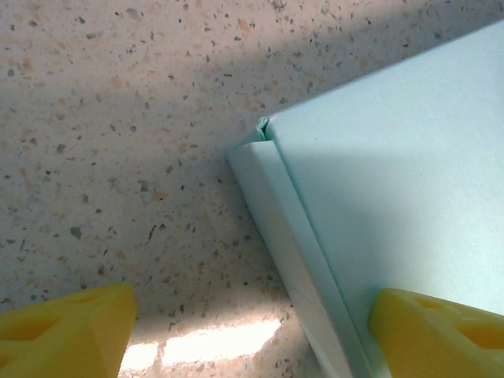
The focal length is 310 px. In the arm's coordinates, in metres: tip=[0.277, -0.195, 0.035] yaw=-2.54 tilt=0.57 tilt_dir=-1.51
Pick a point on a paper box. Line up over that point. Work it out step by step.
Paper box: pixel (394, 197)
Where the gripper would land: (234, 276)
Error right in the picture ≈ 0.040 m
Error up in the picture ≈ 0.032 m
Picture right, in the arm's axes = (cos(yaw), sin(yaw)) = (cos(-2.54), sin(-2.54)) = (-0.824, -0.566)
Picture up, in the arm's axes = (-sin(yaw), cos(yaw)) = (0.566, -0.824)
Move = error right × picture right + error up × picture up = 0.040 × (-0.824, -0.566) + 0.032 × (0.566, -0.824) = (-0.015, -0.049) m
Target = tip + move = (0.277, -0.195) + (-0.015, -0.049) = (0.262, -0.244) m
Distance to move = √((-0.015)² + (-0.049)²) = 0.051 m
Lined up before moving (within 0.02 m)? 0.051 ≥ 0.02, so no
